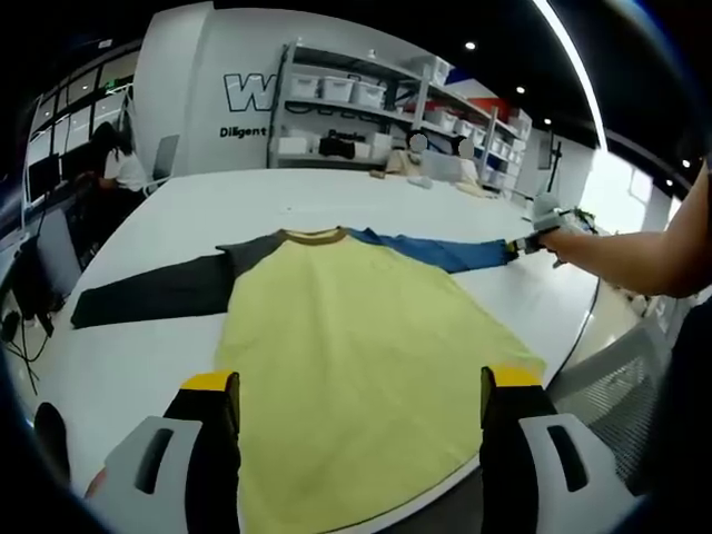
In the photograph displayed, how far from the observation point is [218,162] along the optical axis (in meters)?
2.049

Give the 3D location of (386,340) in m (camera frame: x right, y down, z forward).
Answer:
(0.028, 0.082, 0.254)

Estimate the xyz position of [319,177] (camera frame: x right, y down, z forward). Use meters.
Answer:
(-0.173, -0.372, 0.923)

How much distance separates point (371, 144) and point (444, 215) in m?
1.985

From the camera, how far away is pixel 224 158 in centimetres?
206.0

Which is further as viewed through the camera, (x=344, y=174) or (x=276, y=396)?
(x=344, y=174)

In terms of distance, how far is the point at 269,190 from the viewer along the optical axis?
26.67 inches

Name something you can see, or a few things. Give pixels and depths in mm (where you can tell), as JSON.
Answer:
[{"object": "white bench", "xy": [145, 367]}, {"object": "bare forearm", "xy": [634, 261]}, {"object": "long-sleeved garment", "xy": [345, 334], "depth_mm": 252}]

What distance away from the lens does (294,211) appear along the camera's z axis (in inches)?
21.28

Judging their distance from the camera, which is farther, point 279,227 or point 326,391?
point 279,227

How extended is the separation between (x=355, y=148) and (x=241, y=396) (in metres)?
2.454

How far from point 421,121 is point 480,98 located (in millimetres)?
2336

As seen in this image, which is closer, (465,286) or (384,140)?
(465,286)

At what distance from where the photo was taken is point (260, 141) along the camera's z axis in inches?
85.91

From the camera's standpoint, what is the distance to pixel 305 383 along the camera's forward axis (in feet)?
0.629

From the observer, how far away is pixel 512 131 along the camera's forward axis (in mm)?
3152

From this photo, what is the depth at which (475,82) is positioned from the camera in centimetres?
295.4

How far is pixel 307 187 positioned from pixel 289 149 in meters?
1.452
